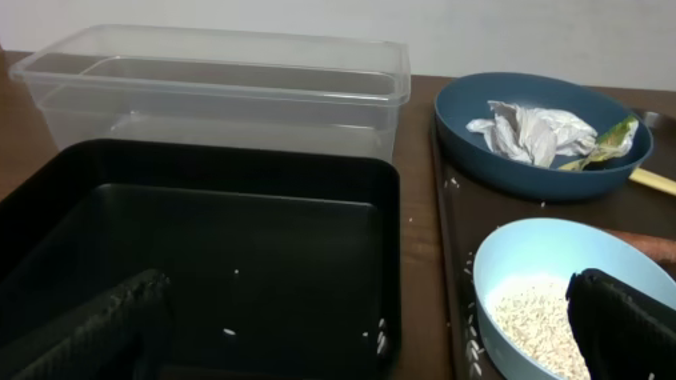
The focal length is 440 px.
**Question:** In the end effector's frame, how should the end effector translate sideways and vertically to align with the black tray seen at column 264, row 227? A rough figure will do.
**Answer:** 8 cm to the left, 14 cm down

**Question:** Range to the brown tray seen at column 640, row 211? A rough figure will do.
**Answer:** 37 cm

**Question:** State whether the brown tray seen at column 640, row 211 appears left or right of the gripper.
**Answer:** right

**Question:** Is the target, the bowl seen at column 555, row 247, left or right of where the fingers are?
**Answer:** right

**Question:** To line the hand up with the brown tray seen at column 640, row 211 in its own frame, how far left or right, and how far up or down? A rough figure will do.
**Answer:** 23 cm to the right, 15 cm down

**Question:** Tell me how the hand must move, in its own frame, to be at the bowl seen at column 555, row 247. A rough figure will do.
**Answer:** 13 cm to the right, 12 cm down, 16 cm forward

